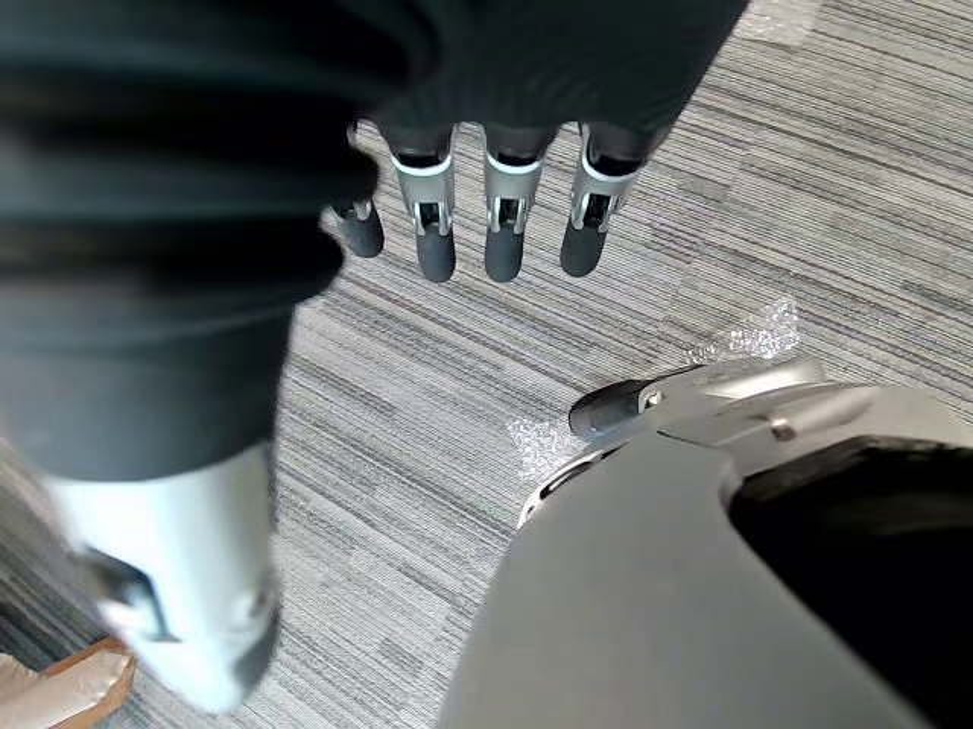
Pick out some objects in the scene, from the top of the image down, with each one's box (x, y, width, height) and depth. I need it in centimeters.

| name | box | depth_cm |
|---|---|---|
| clear plastic tape | [506, 296, 294, 193] | 60.5 |
| brown cardboard box | [0, 638, 135, 91] | 63.1 |

